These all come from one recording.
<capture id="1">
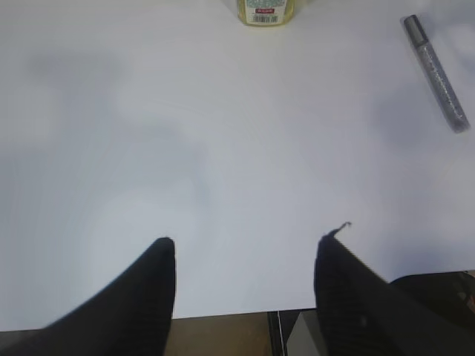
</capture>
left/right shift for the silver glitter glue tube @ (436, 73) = Right 0.197 m
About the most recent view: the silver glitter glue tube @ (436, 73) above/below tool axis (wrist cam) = Up 0.027 m
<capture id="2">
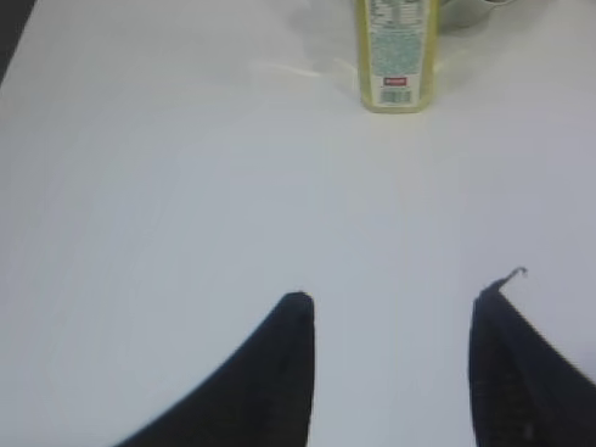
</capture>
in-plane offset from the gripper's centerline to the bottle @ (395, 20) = Right 0.005 m / up 0.024 m
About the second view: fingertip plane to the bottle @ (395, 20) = 0.329 m
